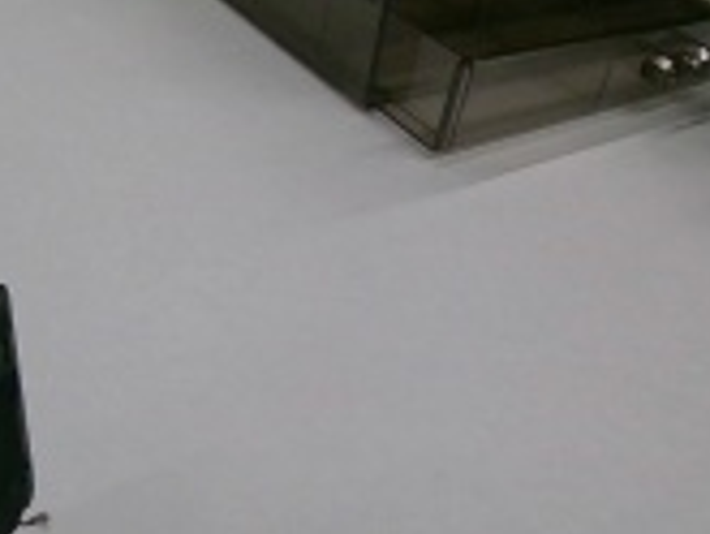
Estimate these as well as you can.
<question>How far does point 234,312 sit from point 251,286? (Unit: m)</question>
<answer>It comes to 0.011 m.</answer>
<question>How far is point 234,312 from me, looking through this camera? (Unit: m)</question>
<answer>It's about 0.217 m away.</answer>
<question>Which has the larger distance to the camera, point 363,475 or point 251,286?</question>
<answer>Point 251,286 is the more distant one.</answer>
